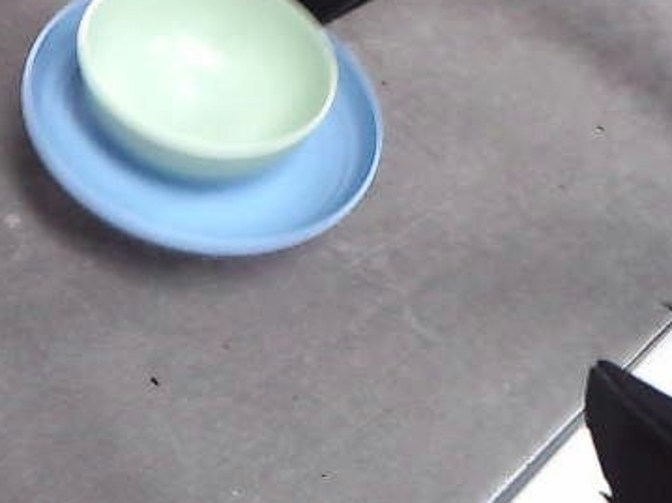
- Point (541, 427) is how far from the camera? Answer in a sentence.
- It's roughly 0.475 m from the lens.
- which of point (564, 21) and the bowl at (206, 64) does the camera see from farther away
Answer in a sentence. If it isn't there, say "unknown".
- Point (564, 21) is further away.
- Find the distance between the plate at (225, 214) and the camera. Tell me briefly. If it isn't there, say "unknown".
- 0.485 m.
